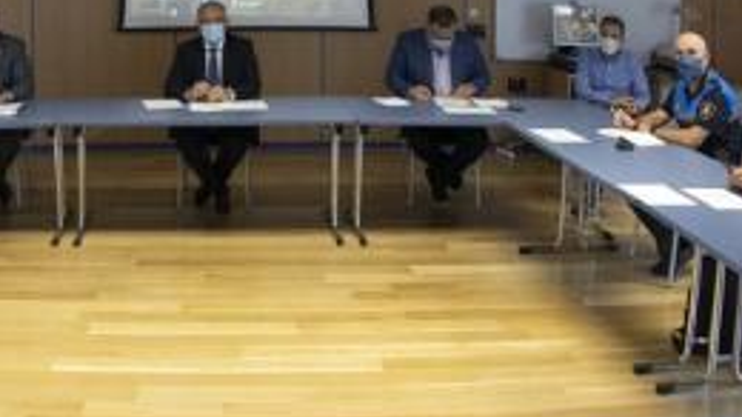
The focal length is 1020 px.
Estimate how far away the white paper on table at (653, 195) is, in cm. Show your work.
Edge pixels: (620, 185), (695, 205)
Actual span ≈ 32.6 cm
Apparent span = sqrt((695 - 620)^2 + (205 - 185)^2) = 78 px
Depth = focal length * actual span / apparent span = 1020 * 32.6 / 78 = 426.3 cm
